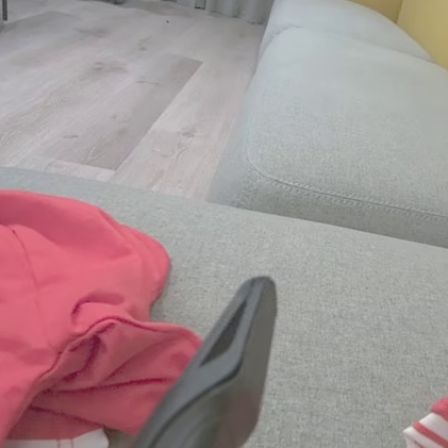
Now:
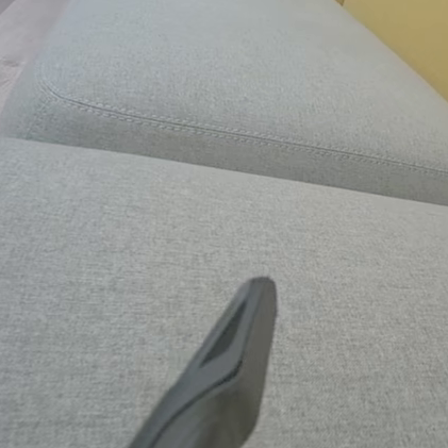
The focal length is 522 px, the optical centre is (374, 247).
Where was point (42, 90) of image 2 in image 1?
[249, 170]
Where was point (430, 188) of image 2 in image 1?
out of view
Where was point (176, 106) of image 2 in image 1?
[344, 184]
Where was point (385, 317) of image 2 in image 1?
out of view
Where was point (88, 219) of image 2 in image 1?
[316, 270]
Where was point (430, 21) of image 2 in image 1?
out of view
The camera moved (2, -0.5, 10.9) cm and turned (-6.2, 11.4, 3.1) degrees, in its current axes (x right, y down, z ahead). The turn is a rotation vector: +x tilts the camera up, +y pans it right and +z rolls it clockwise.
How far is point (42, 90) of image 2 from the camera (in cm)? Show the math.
In image 1: (249, 170)
Lens distortion: too large to triangulate
Depth ≈ 44.2 cm
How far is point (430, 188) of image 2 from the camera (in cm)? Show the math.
In image 1: out of view, so can't triangulate
Depth ≈ 57.9 cm
